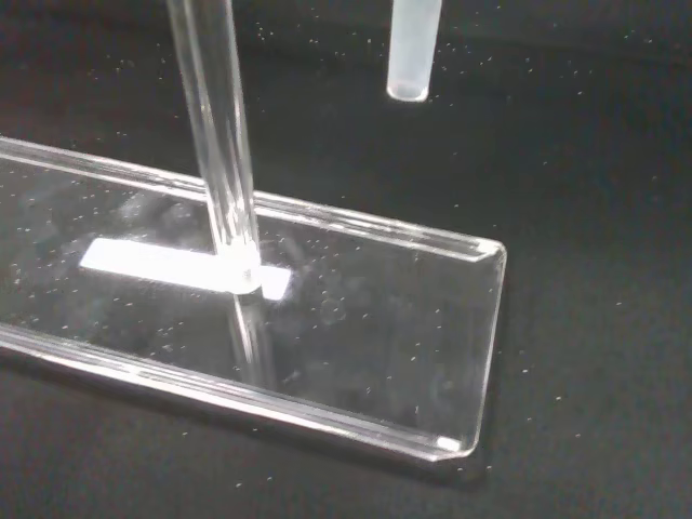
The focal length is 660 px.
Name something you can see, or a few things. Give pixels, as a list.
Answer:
- funnel stem (411, 49)

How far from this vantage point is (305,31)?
0.392 meters

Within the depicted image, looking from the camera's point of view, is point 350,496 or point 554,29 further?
point 554,29

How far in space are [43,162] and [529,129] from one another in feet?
0.779

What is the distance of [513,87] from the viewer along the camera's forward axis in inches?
14.23

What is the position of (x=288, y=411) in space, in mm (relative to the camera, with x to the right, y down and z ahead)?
(-22, 54, 234)

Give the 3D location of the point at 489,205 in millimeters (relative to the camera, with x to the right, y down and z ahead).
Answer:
(64, -25, 303)

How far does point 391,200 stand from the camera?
30.3 centimetres

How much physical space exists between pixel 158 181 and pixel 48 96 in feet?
0.305

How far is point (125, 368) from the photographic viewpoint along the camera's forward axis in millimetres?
243

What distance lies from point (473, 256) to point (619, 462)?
3.82 inches

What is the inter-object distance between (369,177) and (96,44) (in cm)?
18.6

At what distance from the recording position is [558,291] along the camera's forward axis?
0.272 metres

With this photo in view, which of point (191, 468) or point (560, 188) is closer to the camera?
point (191, 468)

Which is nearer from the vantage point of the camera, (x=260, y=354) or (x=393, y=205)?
(x=260, y=354)

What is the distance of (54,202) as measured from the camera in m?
0.296

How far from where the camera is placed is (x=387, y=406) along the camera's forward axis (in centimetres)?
23.6

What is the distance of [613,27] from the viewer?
0.401 metres
